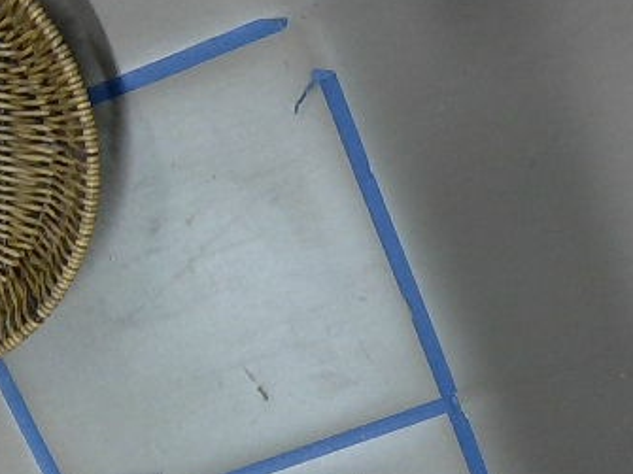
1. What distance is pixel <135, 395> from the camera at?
51.4 centimeters
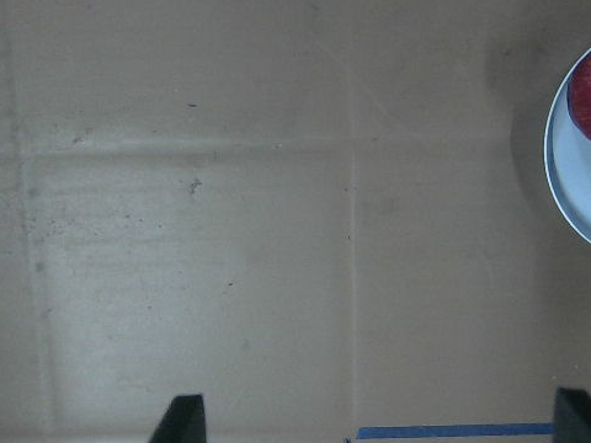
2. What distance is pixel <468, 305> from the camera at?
44.9 centimeters
